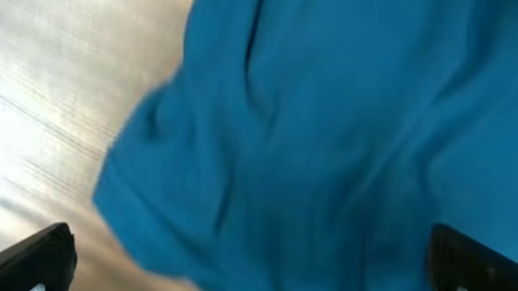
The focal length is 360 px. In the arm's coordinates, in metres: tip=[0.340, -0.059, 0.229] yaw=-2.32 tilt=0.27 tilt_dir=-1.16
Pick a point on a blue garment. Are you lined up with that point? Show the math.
Blue garment: at (380, 107)
Spot straight below the gripper: (223, 96)
Error right in the picture ~ 0.147 m
Error up in the picture ~ -0.012 m
Picture right, in the arm's axes = (cos(yaw), sin(yaw)) = (cos(-2.32), sin(-2.32)) = (-0.681, -0.732)
Picture up, in the arm's axes = (-sin(yaw), cos(yaw)) = (0.732, -0.681)
Move = error right * picture right + error up * picture up = 0.147 * (-0.681, -0.732) + (-0.012) * (0.732, -0.681) = (-0.109, -0.099) m
New position = tip + move = (0.340, -0.059) + (-0.109, -0.099) = (0.231, -0.158) m
Length of the move = sqrt((-0.109)**2 + (-0.099)**2) = 0.147 m
Lined up (within 0.02 m)? 0.147 >= 0.02, so no
